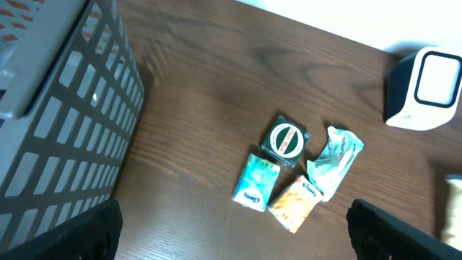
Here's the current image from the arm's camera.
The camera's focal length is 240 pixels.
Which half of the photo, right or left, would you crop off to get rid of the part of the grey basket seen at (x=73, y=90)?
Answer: Left
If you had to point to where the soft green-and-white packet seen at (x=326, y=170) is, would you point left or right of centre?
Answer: Right
